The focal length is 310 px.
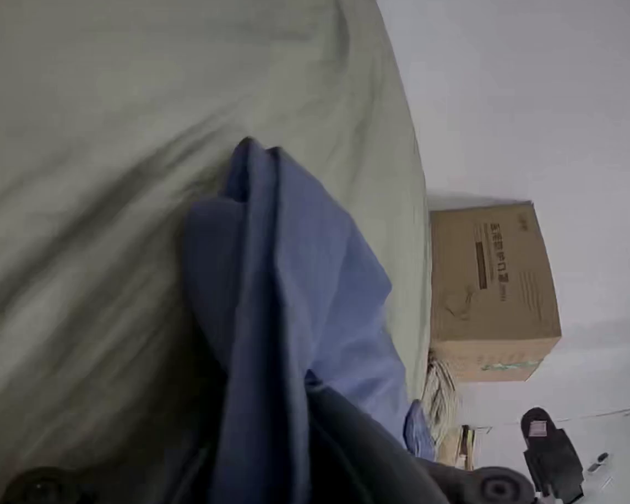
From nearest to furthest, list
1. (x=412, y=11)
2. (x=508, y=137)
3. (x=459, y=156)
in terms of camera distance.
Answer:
(x=412, y=11) → (x=508, y=137) → (x=459, y=156)

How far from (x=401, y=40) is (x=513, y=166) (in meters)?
0.652

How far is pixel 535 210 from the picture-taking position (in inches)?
45.17

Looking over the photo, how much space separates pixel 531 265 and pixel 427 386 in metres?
0.602

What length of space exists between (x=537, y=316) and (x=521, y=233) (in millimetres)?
362

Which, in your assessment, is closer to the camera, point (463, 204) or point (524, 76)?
point (524, 76)

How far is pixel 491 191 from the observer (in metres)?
1.185

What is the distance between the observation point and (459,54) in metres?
0.769

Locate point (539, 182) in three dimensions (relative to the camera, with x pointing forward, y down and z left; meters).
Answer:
(1.075, -0.269, -0.941)

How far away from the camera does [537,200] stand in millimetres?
1154

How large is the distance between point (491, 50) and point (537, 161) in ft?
1.617

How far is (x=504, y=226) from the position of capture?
116.9 centimetres

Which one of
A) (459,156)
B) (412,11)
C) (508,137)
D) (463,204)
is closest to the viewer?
(412,11)

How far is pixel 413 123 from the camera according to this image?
3.327ft

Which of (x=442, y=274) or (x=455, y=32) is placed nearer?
(x=455, y=32)

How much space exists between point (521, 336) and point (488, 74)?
33.20 inches

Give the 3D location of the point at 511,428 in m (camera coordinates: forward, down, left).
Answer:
(2.924, 2.089, -2.413)

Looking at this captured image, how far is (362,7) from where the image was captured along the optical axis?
41.2 cm

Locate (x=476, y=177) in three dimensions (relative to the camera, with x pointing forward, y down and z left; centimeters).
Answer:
(114.4, -29.0, -65.5)

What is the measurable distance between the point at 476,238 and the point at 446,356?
48.2 centimetres

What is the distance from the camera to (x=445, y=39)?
74.1 centimetres

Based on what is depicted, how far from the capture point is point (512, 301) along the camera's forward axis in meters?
0.981

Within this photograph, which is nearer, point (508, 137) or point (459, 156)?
point (508, 137)
